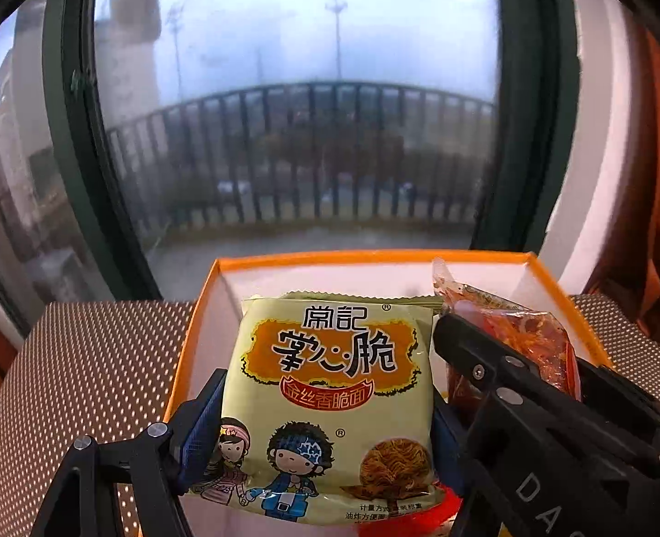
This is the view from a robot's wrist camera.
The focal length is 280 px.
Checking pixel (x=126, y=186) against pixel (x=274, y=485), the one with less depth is pixel (x=274, y=485).
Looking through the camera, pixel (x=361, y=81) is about 35.3 cm away.
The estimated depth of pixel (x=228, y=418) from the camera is 7.7 cm.
